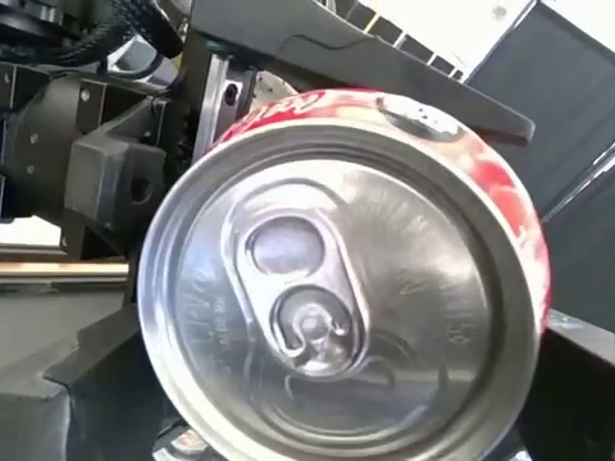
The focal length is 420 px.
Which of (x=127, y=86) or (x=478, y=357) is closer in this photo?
(x=478, y=357)

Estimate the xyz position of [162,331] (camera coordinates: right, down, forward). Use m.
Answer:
(-0.025, 0.017, 0.070)

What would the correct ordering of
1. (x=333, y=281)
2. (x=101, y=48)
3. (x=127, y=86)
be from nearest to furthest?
1. (x=333, y=281)
2. (x=127, y=86)
3. (x=101, y=48)

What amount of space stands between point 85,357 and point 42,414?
0.01 meters

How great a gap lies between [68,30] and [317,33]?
0.403 ft

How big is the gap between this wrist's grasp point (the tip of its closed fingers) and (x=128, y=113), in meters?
0.08

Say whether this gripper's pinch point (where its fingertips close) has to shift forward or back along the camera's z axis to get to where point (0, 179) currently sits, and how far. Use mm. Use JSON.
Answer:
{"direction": "forward", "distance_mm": 21}

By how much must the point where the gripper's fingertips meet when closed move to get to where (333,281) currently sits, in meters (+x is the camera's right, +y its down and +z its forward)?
(-0.002, -0.011, -0.046)

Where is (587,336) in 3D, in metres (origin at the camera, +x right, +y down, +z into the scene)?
(0.051, 0.019, 0.077)

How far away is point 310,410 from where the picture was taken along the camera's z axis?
0.07m

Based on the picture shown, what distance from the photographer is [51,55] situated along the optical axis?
15.7 cm

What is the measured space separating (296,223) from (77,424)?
44mm

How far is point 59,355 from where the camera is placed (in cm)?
6.5

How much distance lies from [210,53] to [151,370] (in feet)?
0.27

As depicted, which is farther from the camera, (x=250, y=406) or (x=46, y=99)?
(x=46, y=99)

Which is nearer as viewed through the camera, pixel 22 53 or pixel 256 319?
pixel 256 319

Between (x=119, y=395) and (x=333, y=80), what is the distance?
0.251 ft

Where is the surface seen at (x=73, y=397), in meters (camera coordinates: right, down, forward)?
(-0.034, 0.024, 0.059)

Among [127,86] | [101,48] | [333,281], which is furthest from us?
[101,48]

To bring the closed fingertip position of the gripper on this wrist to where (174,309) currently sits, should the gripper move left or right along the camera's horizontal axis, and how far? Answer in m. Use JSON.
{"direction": "left", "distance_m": 0.028}

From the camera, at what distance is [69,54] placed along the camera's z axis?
155mm

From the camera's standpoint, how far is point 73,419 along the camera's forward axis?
0.06m

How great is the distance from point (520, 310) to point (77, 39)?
0.18m

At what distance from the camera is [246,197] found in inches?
2.57

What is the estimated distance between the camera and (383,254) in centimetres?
6.3

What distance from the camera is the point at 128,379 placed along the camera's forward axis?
7.4 centimetres

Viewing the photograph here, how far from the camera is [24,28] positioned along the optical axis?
15.2 centimetres
